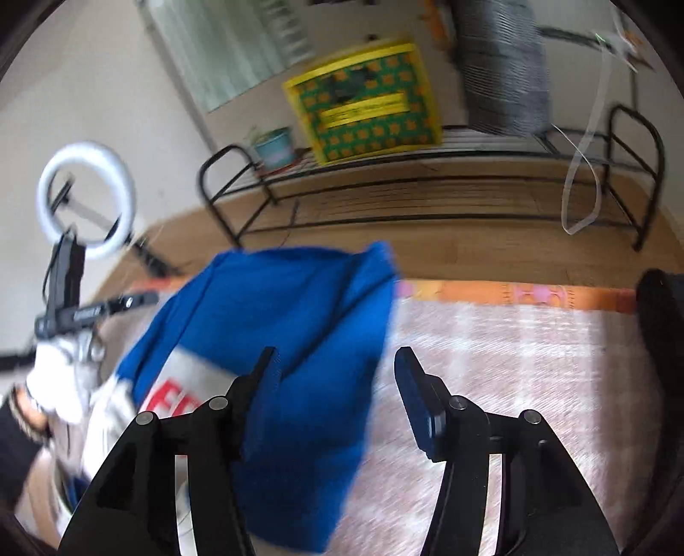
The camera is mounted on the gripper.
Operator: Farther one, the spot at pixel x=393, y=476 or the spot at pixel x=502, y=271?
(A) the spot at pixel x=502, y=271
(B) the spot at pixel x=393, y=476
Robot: A
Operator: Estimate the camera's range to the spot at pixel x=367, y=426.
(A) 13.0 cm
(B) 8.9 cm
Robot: A
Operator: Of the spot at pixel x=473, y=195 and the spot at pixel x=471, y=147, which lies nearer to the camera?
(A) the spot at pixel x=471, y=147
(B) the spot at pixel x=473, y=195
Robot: A
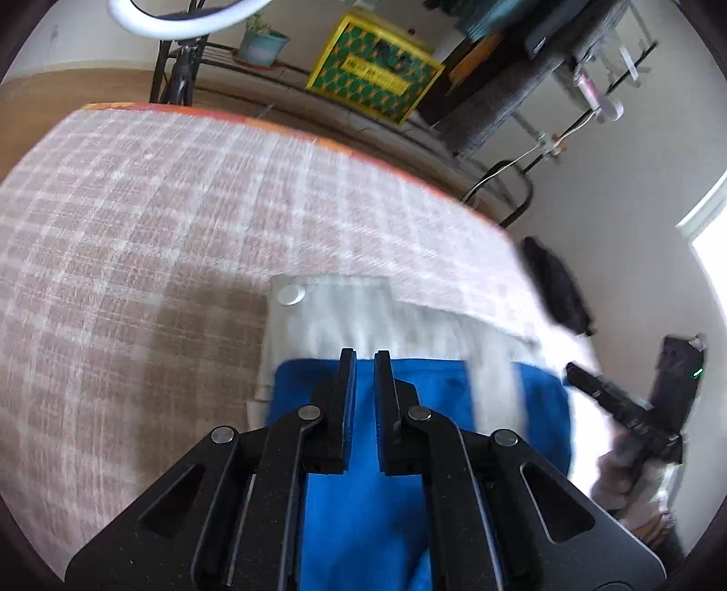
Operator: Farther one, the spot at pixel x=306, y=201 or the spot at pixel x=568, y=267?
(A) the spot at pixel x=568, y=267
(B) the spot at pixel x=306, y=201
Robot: A
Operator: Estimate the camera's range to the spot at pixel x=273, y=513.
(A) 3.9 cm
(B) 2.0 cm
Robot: A
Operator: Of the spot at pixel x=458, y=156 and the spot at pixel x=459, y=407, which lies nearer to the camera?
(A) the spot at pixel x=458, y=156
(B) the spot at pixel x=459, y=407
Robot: B
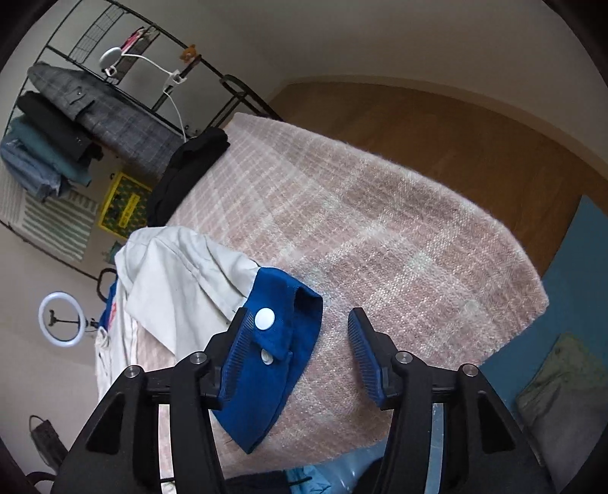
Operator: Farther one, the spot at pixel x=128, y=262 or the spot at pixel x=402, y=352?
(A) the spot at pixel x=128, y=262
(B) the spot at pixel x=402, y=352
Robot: A
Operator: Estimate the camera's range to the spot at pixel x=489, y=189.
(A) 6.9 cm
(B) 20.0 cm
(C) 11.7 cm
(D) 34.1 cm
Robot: D
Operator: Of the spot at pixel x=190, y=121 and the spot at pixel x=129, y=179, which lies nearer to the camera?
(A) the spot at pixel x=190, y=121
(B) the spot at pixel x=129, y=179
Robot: B
